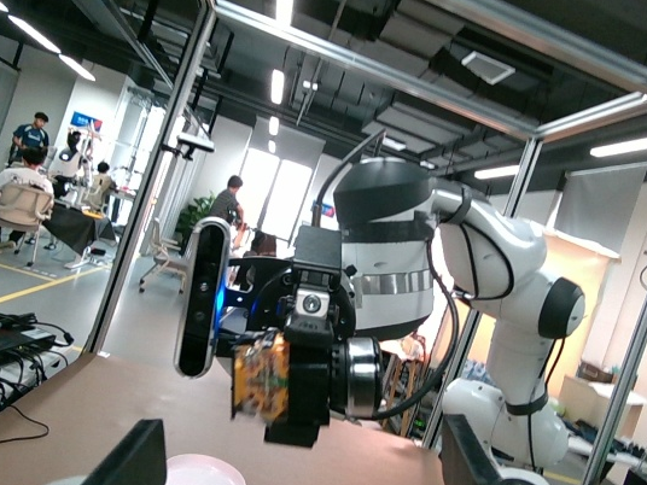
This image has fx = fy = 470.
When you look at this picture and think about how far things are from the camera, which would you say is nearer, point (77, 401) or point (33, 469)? Point (33, 469).
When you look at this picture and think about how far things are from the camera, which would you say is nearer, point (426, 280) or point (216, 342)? Point (216, 342).
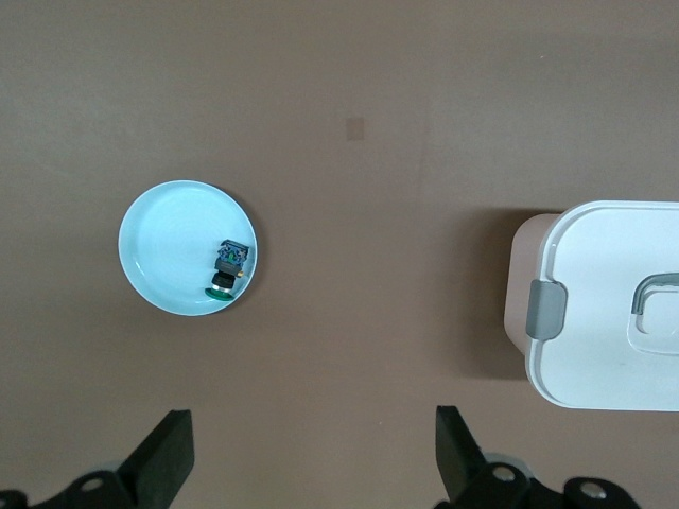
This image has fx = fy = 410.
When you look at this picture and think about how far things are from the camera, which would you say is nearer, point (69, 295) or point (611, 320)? Point (611, 320).
